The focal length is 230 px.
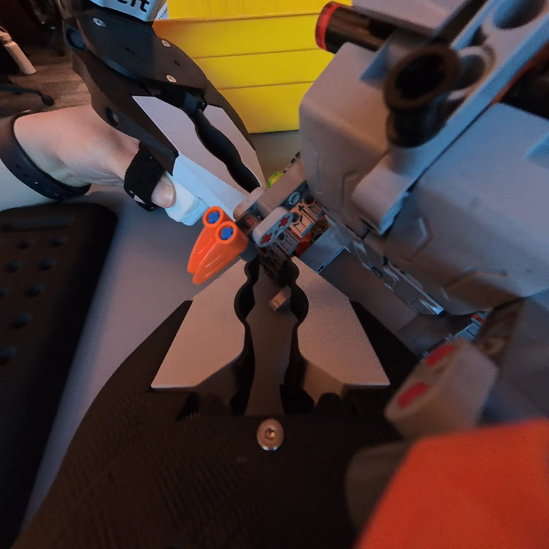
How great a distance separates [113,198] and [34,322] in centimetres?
13.6

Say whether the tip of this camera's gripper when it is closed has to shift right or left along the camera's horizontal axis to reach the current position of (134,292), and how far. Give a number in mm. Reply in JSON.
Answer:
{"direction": "left", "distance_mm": 107}

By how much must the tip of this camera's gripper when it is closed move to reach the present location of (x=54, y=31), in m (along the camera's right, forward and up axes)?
(-2.245, 2.202, 2.473)

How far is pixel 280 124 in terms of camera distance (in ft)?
0.909

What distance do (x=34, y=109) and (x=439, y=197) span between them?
8.937 ft

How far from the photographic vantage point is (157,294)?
178 millimetres

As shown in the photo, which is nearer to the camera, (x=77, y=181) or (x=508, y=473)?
(x=508, y=473)

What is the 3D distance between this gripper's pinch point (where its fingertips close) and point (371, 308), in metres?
0.084

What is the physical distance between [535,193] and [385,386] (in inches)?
2.07

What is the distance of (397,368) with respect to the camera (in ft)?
0.224

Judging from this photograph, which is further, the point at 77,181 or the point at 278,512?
the point at 77,181

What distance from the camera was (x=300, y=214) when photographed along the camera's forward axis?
13.1 cm

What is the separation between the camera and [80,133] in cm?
16.2

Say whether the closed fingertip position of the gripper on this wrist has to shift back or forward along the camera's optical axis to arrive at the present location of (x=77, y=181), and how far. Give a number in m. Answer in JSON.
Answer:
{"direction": "forward", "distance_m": 0.045}

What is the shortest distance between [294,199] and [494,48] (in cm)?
5.6

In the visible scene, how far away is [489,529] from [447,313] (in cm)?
9.8

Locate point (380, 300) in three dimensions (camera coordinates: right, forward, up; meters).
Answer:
(0.079, 0.172, -0.020)

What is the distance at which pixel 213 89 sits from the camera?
0.170 m

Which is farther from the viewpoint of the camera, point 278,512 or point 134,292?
point 134,292

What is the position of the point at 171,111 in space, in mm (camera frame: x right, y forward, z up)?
(-59, 133, 94)

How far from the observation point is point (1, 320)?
14.7 centimetres

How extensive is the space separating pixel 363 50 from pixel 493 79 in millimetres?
25

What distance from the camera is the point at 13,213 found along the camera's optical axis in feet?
0.640

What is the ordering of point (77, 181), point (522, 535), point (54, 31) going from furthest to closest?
point (54, 31) > point (77, 181) > point (522, 535)

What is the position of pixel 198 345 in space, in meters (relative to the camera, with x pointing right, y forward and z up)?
(-0.025, 0.075, -0.023)

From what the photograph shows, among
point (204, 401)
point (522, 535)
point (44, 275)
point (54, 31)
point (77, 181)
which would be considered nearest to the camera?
point (522, 535)

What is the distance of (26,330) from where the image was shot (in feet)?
0.475
